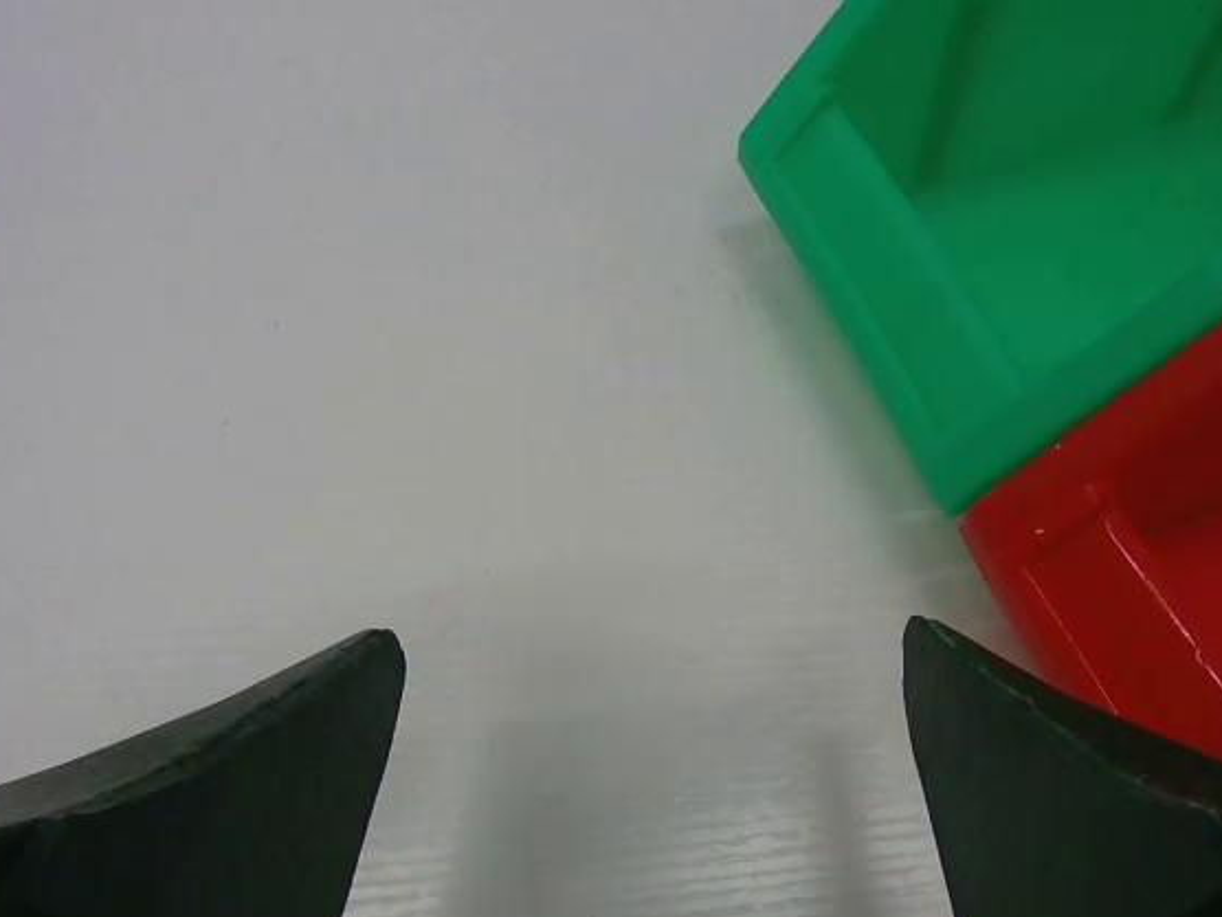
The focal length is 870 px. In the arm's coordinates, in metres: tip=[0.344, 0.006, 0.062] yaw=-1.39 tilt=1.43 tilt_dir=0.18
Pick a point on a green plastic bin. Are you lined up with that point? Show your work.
Green plastic bin: at (1023, 192)
Going straight down, the gripper lands at: (658, 735)
Offset right in the image ≈ 0.110 m
Offset up in the image ≈ 0.164 m
Image right, in the arm's axes = (cos(yaw), sin(yaw)) = (cos(-1.39), sin(-1.39)) = (0.180, -0.984)
Image up, in the arm's axes = (-sin(yaw), cos(yaw)) = (0.984, 0.180)
Move = offset right × image right + offset up × image up = 0.110 × (0.180, -0.984) + 0.164 × (0.984, 0.180) = (0.181, -0.079) m
New position = tip + move = (0.344, 0.006) + (0.181, -0.079) = (0.525, -0.073) m
Length of the move = √(0.181² + (-0.079)²) = 0.197 m
Lined up (within 0.02 m)? 0.197 ≥ 0.02, so no
